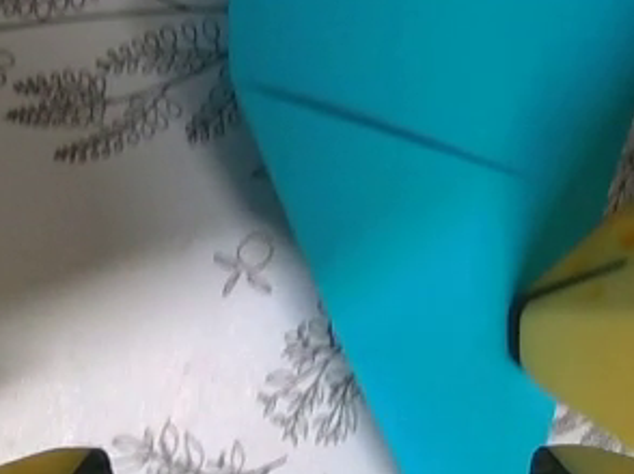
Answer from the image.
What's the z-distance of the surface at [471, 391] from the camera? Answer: roughly 156 millimeters
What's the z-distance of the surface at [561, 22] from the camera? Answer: roughly 150 millimeters
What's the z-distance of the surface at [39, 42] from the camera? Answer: roughly 103 millimeters
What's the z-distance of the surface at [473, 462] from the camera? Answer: roughly 161 millimeters
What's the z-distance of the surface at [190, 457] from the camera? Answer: roughly 129 millimeters
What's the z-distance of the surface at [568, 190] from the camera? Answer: roughly 161 millimeters
